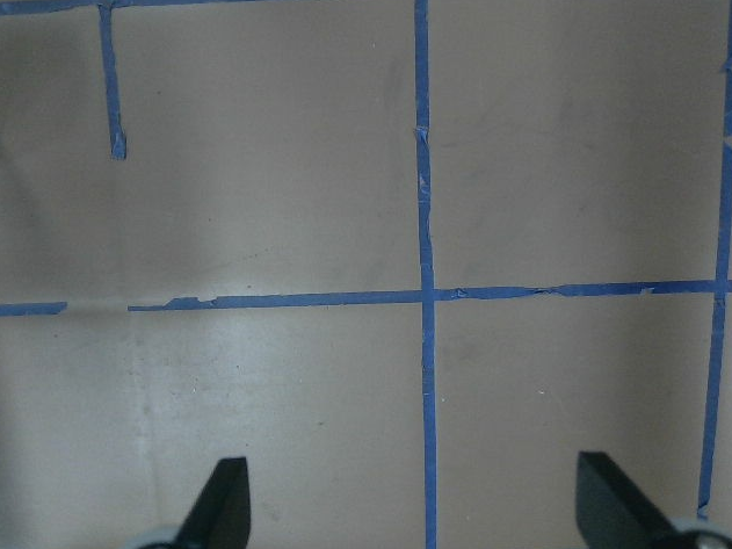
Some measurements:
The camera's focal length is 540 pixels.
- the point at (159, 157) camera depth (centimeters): 43.1
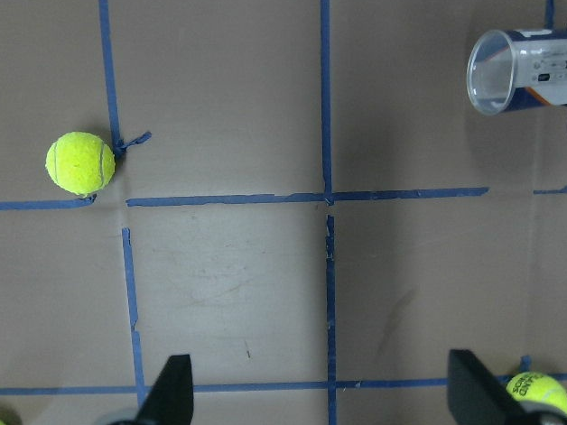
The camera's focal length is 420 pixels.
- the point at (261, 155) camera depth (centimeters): 48.0
